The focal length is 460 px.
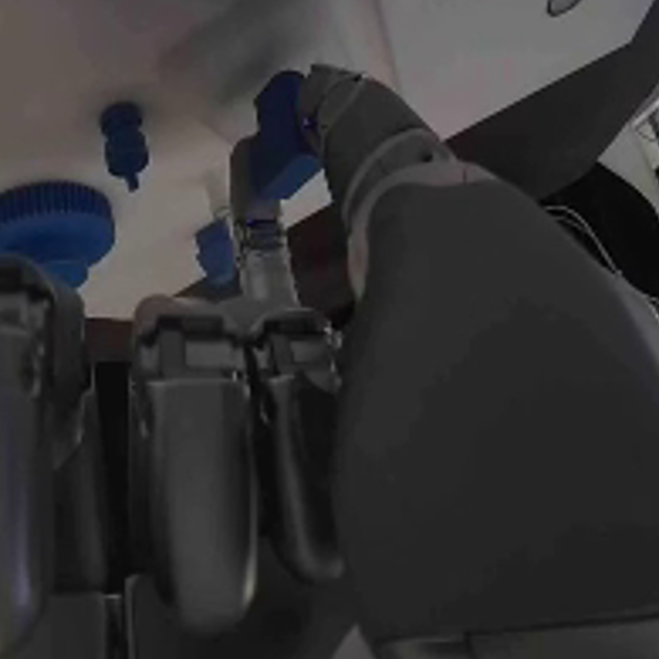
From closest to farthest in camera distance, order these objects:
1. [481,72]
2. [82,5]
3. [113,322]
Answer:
[82,5]
[481,72]
[113,322]

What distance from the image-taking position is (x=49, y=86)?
10.7 centimetres

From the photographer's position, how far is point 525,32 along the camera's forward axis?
0.550 ft

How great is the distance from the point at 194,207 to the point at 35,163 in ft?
0.289

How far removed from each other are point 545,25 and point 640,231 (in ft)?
4.395

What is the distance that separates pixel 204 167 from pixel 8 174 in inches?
3.17

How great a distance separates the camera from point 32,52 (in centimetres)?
9.4

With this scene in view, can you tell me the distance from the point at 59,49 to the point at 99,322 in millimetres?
252

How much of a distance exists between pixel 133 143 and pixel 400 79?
104 millimetres

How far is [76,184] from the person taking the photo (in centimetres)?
15.2

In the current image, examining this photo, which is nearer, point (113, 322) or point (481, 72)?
point (481, 72)

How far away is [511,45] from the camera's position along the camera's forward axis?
176mm

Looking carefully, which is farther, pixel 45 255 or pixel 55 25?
pixel 45 255

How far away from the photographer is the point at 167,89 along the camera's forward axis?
0.417ft

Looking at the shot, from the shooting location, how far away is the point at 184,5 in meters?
0.105

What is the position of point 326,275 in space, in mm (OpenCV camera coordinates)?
(-3, -46, 481)

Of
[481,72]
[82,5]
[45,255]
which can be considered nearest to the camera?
[82,5]

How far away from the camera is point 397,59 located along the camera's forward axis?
15.5cm

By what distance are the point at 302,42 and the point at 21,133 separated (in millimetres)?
92

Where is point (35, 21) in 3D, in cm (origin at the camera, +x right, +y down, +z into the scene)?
(-7.3, -5.7, 8.6)

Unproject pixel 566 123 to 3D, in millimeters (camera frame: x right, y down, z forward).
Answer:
(200, -136, 333)

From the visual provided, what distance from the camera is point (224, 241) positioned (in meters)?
0.236

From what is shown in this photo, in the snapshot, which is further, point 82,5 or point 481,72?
point 481,72
